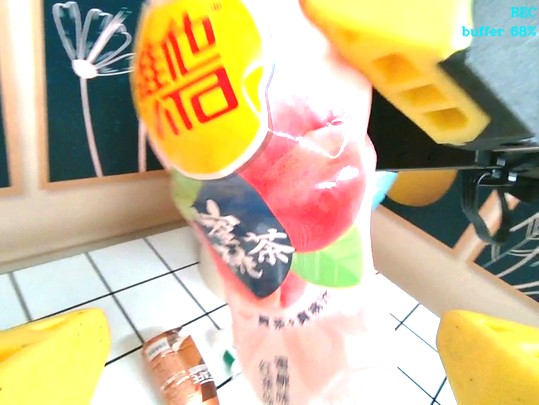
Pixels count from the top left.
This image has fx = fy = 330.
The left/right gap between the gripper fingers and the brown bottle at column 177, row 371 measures 10.1 cm left.
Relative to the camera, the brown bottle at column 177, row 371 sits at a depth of 35.9 cm.
